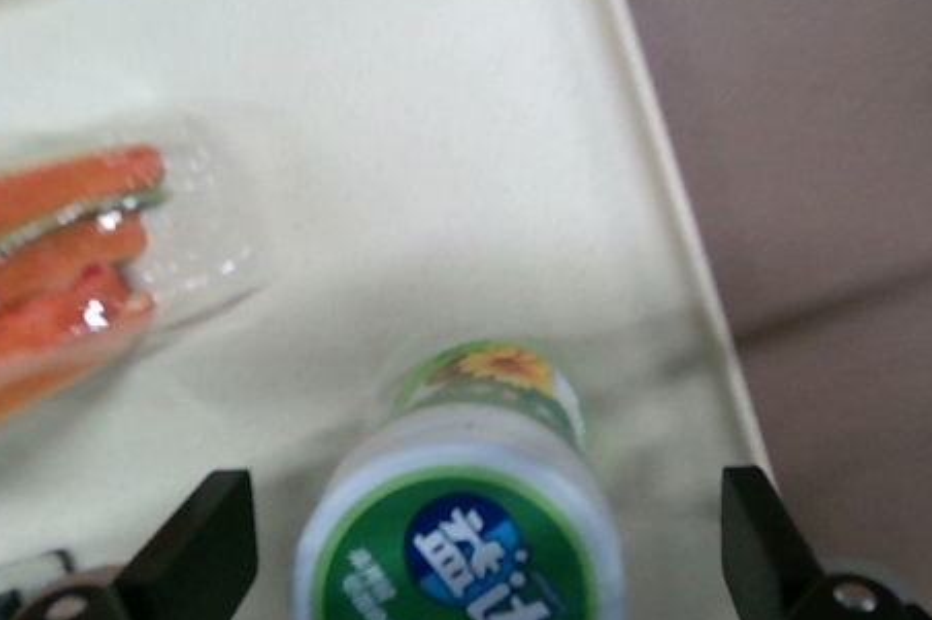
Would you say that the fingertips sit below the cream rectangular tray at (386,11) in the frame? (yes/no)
Yes.
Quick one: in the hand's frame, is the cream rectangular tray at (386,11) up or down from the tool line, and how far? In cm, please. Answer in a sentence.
It's 9.6 cm up in the gripper's frame.
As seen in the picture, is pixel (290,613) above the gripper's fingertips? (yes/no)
No.
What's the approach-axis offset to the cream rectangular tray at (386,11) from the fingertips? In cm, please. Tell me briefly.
Approx. 6.3 cm.
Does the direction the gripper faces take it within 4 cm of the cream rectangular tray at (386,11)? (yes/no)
No.
